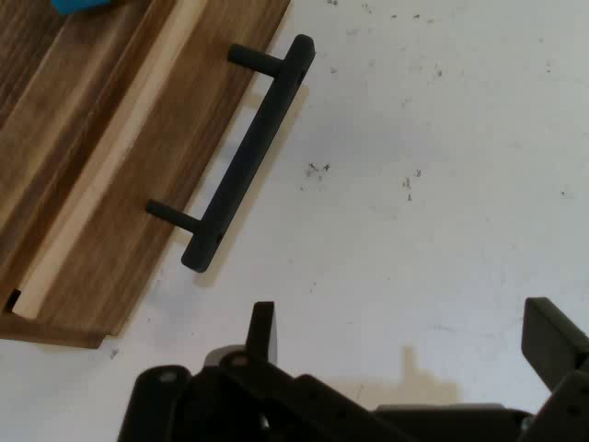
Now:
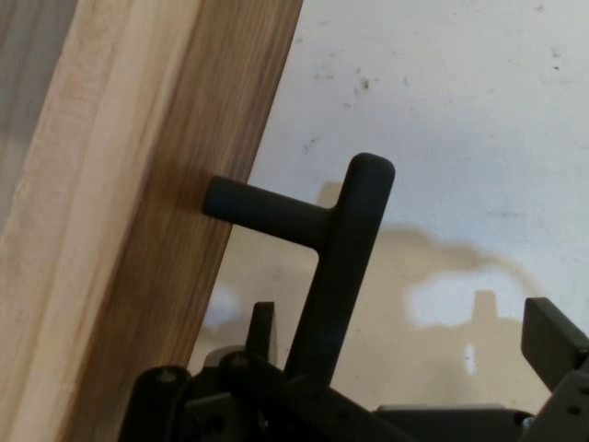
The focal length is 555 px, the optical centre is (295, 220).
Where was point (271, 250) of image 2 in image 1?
[377, 155]
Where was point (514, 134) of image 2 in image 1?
[524, 102]
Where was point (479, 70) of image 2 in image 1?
[506, 68]
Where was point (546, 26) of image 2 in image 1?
[546, 47]
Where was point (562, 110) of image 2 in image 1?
[553, 91]
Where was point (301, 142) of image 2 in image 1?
[400, 99]
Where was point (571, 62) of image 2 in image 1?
[559, 66]
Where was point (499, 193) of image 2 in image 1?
[513, 132]
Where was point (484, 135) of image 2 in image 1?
[507, 101]
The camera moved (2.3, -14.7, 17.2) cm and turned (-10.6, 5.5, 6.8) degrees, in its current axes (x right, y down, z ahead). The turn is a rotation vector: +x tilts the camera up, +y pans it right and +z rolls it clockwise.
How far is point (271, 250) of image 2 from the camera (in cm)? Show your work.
In image 1: (377, 155)
Lens distortion: small
Corrected for the turn = (377, 155) rotated by (10.6, -5.5, -6.8) degrees = (311, 42)
Shift in y = 42 - 250 = -208 px
Pixels from centre = 42 - 220 = -178 px
Depth = (focal length · move down - pixels from centre · move ahead) / shift = (555 · (-14.7) - (-178) · 17.2) / (-208) = (-8158.5 - (-3061.6)) / (-208) = -5096.9 / (-208) = 24.5 cm
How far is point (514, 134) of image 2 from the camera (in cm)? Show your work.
In image 1: (524, 102)
Lens distortion: small
Corrected for the turn = (524, 102) rotated by (10.6, -5.5, -6.8) degrees = (454, -29)
Shift in y = -29 - 134 = -163 px
Pixels from centre = -29 - 220 = -249 px
Depth = (focal length · move down - pixels from centre · move ahead) / shift = (555 · (-14.7) - (-249) · 17.2) / (-163) = (-8158.5 - (-4282.8)) / (-163) = -3875.7 / (-163) = 23.8 cm
